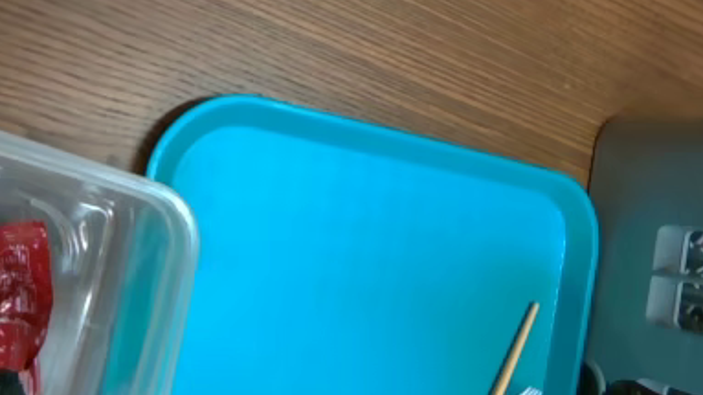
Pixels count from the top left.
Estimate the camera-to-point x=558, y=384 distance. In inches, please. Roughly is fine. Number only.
16
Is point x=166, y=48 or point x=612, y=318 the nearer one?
point x=166, y=48
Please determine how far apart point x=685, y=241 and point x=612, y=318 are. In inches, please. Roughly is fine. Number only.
3
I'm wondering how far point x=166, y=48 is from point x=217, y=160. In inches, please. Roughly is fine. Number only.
2
